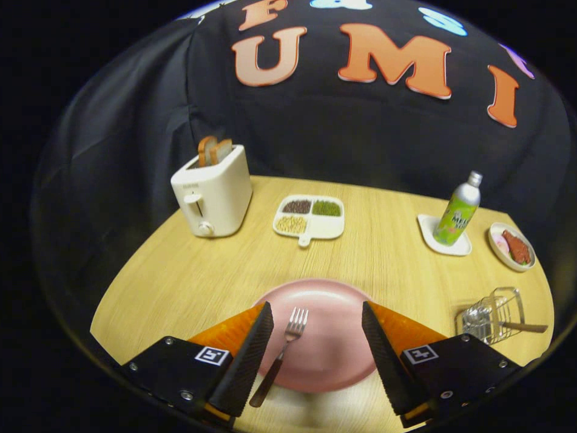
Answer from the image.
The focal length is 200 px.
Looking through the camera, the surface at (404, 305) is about 0.258 metres away.
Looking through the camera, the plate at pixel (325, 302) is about 0.279 metres away.
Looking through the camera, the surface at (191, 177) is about 0.334 metres away.
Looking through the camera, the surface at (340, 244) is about 0.402 metres away.
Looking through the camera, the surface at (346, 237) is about 0.419 metres away.
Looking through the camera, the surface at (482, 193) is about 0.477 metres away.
